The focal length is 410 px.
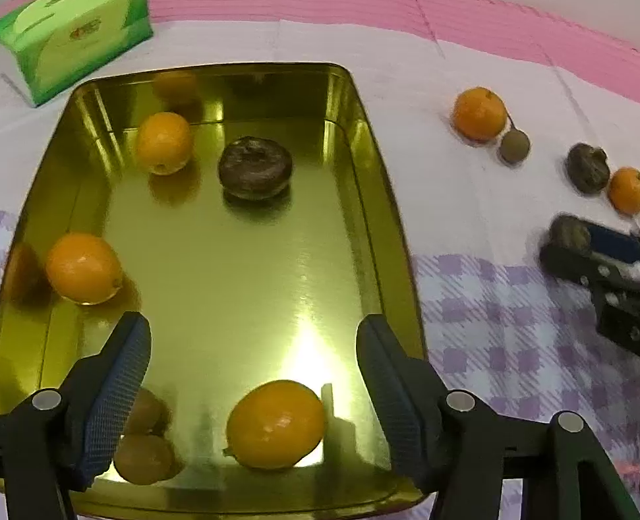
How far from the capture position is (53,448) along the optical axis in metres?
0.06

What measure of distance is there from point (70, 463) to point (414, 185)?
0.835ft

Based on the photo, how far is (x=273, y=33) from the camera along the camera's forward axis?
35.2cm

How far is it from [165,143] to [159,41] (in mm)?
188

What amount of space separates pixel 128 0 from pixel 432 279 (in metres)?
0.35

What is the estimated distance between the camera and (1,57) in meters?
0.26

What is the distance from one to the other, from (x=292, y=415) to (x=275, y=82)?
0.688ft

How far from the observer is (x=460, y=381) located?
20.5cm

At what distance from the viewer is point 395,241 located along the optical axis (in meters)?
0.19

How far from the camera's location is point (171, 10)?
0.37 metres

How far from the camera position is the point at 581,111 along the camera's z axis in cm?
34.5

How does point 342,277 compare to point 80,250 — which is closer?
point 80,250

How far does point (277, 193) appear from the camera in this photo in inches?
10.05

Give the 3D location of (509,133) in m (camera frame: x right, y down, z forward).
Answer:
(0.152, -0.093, 0.284)

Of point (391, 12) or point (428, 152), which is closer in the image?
point (428, 152)

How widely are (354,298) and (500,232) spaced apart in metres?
0.12

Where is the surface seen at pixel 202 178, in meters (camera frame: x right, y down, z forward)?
(-0.077, -0.053, 0.256)

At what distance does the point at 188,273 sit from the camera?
222mm

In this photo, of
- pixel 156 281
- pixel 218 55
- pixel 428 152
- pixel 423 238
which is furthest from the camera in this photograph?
pixel 218 55

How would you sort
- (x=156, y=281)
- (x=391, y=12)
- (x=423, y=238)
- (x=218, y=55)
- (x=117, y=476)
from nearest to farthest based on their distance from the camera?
1. (x=117, y=476)
2. (x=156, y=281)
3. (x=423, y=238)
4. (x=218, y=55)
5. (x=391, y=12)

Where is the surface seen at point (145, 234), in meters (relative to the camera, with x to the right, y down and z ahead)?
(-0.106, -0.014, 0.231)

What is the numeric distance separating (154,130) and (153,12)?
0.25 meters

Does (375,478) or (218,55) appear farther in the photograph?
(218,55)
